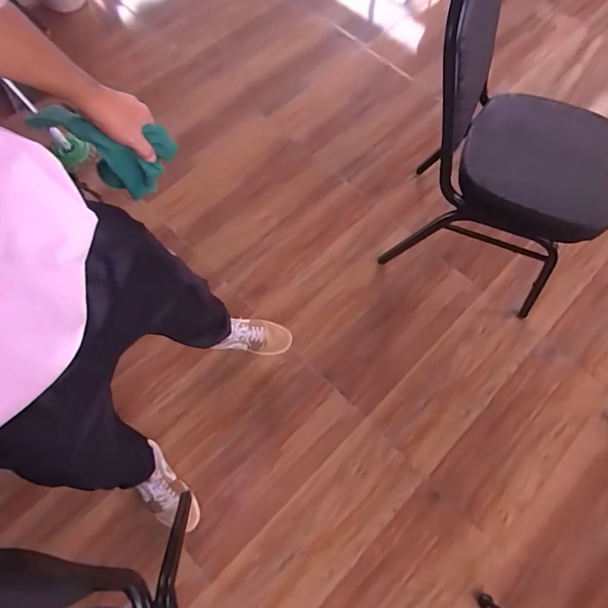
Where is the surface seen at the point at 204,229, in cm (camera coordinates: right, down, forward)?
(-36.7, -27.2, 159.4)

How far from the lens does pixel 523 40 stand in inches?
86.42

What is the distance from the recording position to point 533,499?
1.21 meters

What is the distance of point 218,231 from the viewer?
159.2cm

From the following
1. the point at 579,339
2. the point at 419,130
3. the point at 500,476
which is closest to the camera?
the point at 500,476

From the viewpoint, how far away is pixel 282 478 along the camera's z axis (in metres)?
1.26

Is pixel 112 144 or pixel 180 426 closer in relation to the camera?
pixel 112 144

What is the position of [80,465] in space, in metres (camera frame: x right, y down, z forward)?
(-0.360, 0.260, 0.699)

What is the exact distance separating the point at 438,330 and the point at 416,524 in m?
0.59

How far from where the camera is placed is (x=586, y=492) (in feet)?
3.98

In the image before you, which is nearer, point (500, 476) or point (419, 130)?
point (500, 476)

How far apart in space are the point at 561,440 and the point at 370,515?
609mm

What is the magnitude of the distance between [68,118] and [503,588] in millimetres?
1403

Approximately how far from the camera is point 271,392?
134.1 cm

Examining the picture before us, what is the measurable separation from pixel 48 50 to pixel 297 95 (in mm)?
1491

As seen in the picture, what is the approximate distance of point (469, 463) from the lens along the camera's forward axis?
126.0 cm

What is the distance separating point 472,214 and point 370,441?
70.1 centimetres

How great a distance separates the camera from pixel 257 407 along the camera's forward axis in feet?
4.37

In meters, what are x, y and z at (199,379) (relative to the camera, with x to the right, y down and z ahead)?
(-0.325, 0.233, 1.344)

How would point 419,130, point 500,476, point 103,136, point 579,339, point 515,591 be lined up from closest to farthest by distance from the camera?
1. point 103,136
2. point 515,591
3. point 500,476
4. point 579,339
5. point 419,130

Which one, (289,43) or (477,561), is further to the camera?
(289,43)

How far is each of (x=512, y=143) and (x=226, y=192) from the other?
97.0 centimetres

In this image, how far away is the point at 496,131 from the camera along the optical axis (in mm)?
1230
